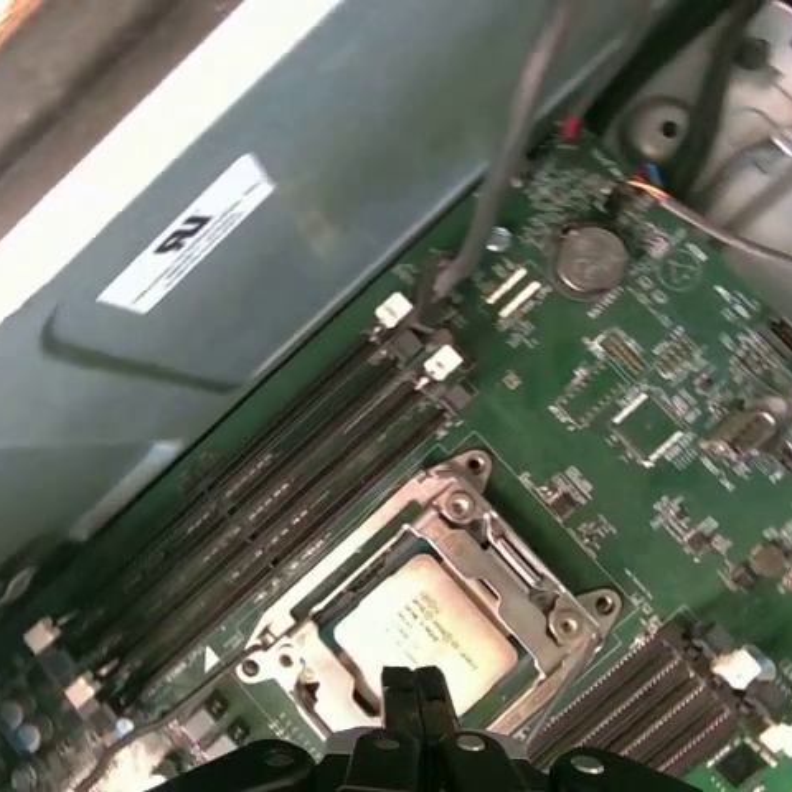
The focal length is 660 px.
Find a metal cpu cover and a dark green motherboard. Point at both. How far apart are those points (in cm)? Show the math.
Metal cpu cover: pixel (459, 609), depth ≈ 19.0 cm
Dark green motherboard: pixel (639, 428), depth ≈ 19.5 cm
Difference across the image ≈ 7.6 cm
Depth difference = 19.5 − 19.0 = 0.5 cm
Total distance = √(difference across the image² + depth difference²) = √(7.6² + 0.5²) = 7.6 cm
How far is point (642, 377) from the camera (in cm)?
19.6
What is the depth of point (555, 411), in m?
0.198
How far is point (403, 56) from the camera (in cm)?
10.1
